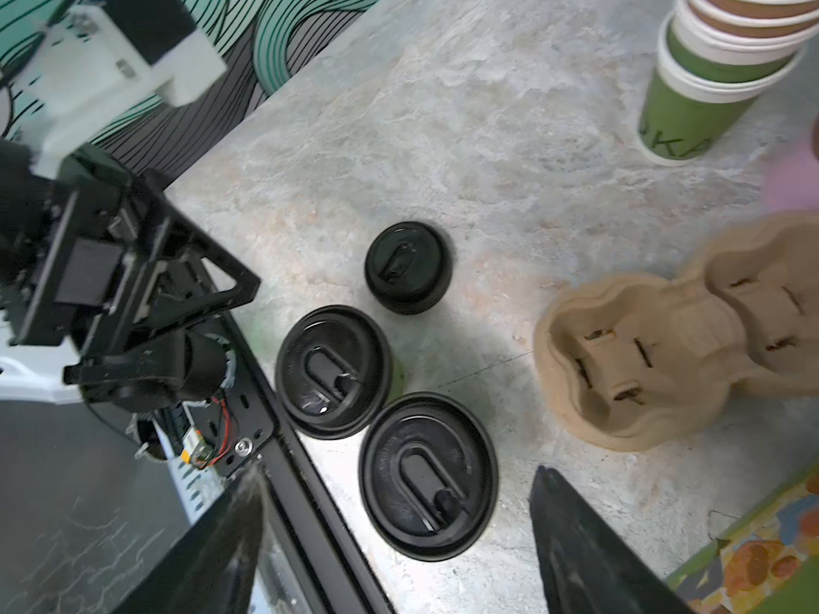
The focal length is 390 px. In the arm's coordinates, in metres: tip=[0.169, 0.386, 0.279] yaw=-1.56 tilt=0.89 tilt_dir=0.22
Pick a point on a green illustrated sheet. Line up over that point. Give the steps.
Green illustrated sheet: pixel (815, 541)
Going straight down, the gripper lands at: (456, 462)
Gap right in the image ≈ 0.192 m
Gap up in the image ≈ -0.040 m
Image right, in the arm's axes = (cos(yaw), sin(yaw)) = (cos(-1.56), sin(-1.56)) = (0.011, -1.000)
Image up, in the arm's axes = (-sin(yaw), cos(yaw)) = (1.000, 0.011)
Move = gap right · image right + gap up · image up = 0.192 · (0.011, -1.000) + (-0.040) · (1.000, 0.011) = (-0.038, -0.192) m
New position = tip + move = (0.169, 0.386) + (-0.038, -0.192) = (0.131, 0.194) m
Distance to move = √((-0.038)² + (-0.192)²) = 0.196 m
Lined up already (within 0.02 m)? 0.196 ≥ 0.02, so no
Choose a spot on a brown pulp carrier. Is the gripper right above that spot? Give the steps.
Brown pulp carrier: pixel (726, 330)
Going straight down, the gripper lands at: (456, 462)
Gap right in the image ≈ 0.175 m
Gap up in the image ≈ 0.071 m
Image right, in the arm's axes = (cos(yaw), sin(yaw)) = (cos(-1.56), sin(-1.56)) = (0.011, -1.000)
Image up, in the arm's axes = (-sin(yaw), cos(yaw)) = (1.000, 0.011)
Move = gap right · image right + gap up · image up = 0.175 · (0.011, -1.000) + 0.071 · (1.000, 0.011) = (0.073, -0.174) m
New position = tip + move = (0.169, 0.386) + (0.073, -0.174) = (0.242, 0.212) m
Distance to move = √(0.073² + (-0.174)²) = 0.189 m
Lined up (within 0.02 m)? 0.189 ≥ 0.02, so no
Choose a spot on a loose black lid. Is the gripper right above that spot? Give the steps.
Loose black lid: pixel (407, 276)
Going straight down, the gripper lands at: (456, 462)
Gap right in the image ≈ -0.044 m
Gap up in the image ≈ 0.148 m
Image right, in the arm's axes = (cos(yaw), sin(yaw)) = (cos(-1.56), sin(-1.56)) = (0.011, -1.000)
Image up, in the arm's axes = (-sin(yaw), cos(yaw)) = (1.000, 0.011)
Move = gap right · image right + gap up · image up = -0.044 · (0.011, -1.000) + 0.148 · (1.000, 0.011) = (0.148, 0.046) m
New position = tip + move = (0.169, 0.386) + (0.148, 0.046) = (0.317, 0.432) m
Distance to move = √(0.148² + 0.046²) = 0.155 m
Lined up (within 0.02 m)? 0.155 ≥ 0.02, so no
